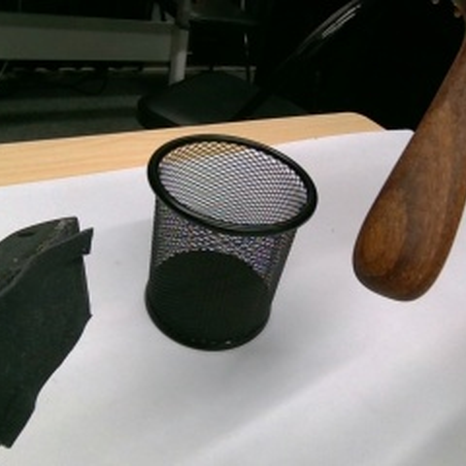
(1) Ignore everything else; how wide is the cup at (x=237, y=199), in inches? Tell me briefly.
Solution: Roughly 3 in.
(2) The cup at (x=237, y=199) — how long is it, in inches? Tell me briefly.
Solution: About 5 in, I think.
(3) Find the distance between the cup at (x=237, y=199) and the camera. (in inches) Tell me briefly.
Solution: Roughly 11 in.
